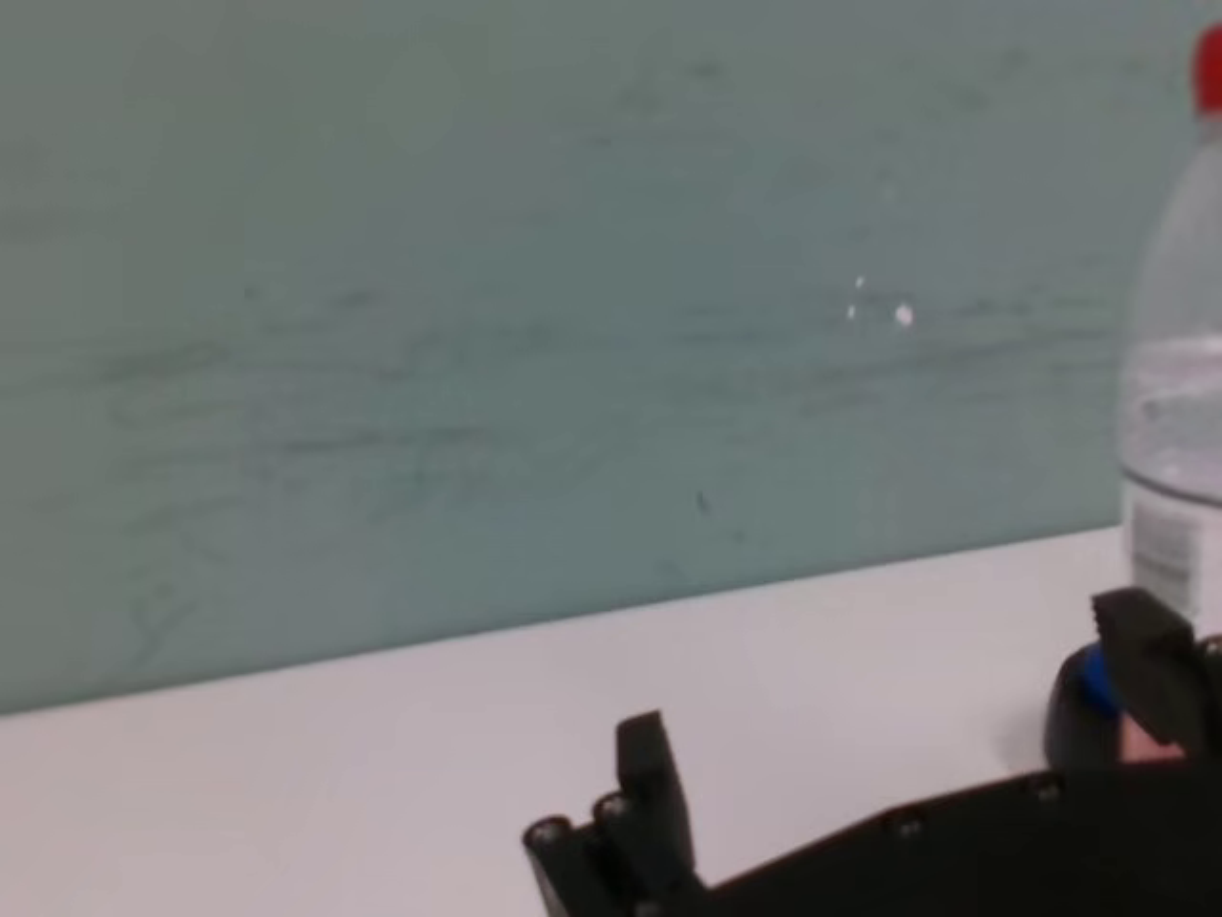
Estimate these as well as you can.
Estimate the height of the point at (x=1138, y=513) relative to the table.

121 mm

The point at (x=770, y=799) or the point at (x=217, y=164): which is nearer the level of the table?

the point at (x=770, y=799)

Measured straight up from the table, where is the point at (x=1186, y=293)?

172 mm

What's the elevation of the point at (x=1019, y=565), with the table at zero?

0 mm

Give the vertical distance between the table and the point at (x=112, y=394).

136 mm

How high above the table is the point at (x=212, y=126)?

239 mm

